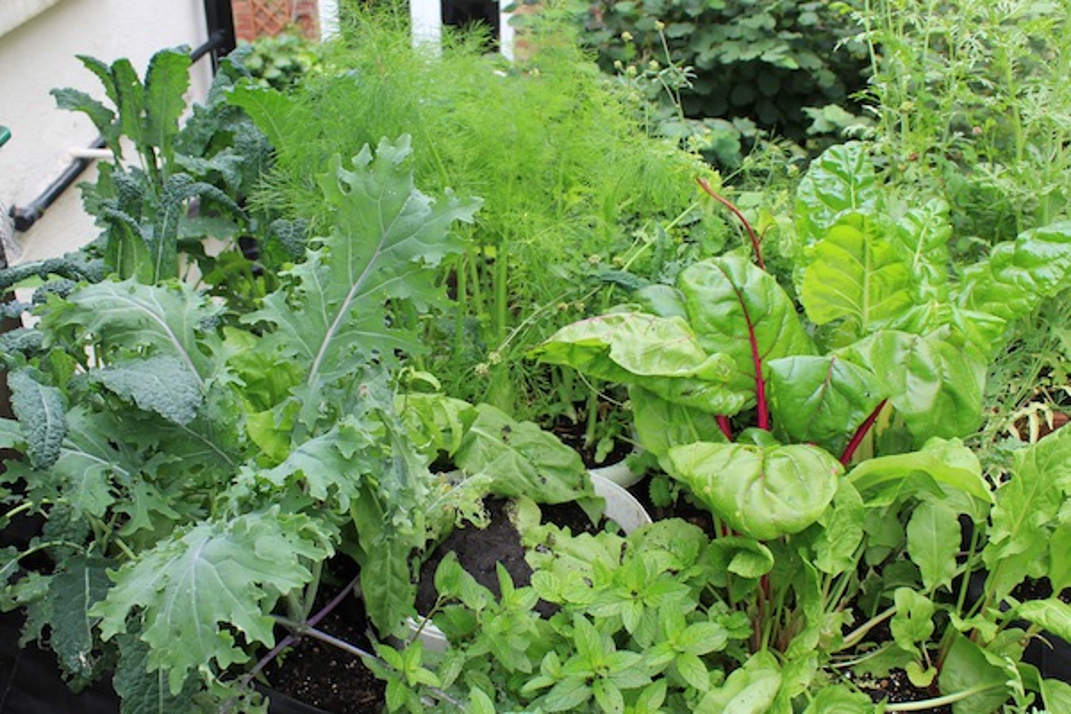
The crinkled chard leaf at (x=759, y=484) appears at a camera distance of 1.401m.
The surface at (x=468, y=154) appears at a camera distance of 1.751m.
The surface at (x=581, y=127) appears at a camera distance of 1.828m.
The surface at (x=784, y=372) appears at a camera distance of 1.476m.
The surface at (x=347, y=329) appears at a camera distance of 1.497m.
